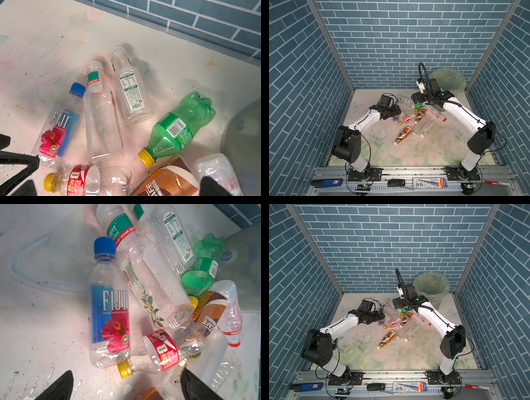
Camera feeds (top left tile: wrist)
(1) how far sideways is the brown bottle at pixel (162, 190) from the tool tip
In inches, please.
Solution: right: 2.9
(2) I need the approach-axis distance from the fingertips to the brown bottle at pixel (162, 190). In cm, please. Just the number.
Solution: 10.3
